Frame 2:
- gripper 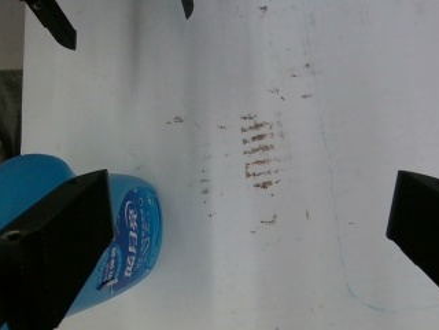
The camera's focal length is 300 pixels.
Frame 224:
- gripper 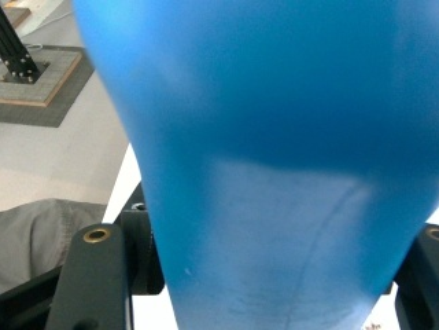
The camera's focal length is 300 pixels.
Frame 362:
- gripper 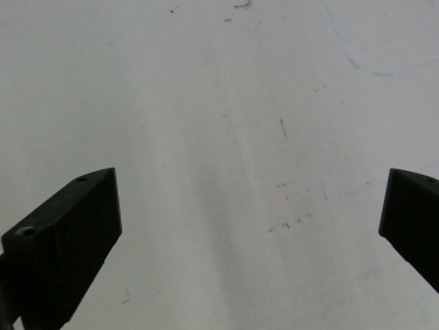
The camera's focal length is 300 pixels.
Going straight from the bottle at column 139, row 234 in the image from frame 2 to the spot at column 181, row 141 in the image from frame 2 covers 10 cm.
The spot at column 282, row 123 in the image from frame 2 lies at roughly 28 cm from the camera.
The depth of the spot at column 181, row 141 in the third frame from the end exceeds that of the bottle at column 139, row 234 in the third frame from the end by 7 cm.
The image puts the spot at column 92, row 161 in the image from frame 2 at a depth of 29 cm.
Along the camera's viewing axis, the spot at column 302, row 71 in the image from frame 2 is 29 cm out.
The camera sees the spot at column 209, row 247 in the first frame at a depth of 27 cm.
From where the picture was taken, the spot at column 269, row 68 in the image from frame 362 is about 22 cm away.
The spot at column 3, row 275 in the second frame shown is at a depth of 35 cm.
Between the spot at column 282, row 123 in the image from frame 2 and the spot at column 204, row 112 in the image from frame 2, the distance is 8 cm.
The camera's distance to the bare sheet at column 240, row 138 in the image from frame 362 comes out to 21 cm.
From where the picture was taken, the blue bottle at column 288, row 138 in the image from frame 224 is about 4 cm away.
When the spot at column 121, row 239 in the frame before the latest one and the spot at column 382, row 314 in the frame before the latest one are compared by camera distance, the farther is the spot at column 382, row 314 in the frame before the latest one.
